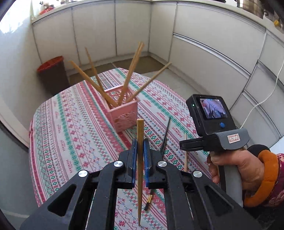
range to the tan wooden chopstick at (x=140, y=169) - 12.3 centimeters
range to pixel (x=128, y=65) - 112.7 centimeters
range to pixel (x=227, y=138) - 11.5 centimeters
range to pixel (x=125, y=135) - 31.1 centimeters
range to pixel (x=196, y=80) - 83.3 centimeters
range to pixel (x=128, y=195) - 20.7 centimeters
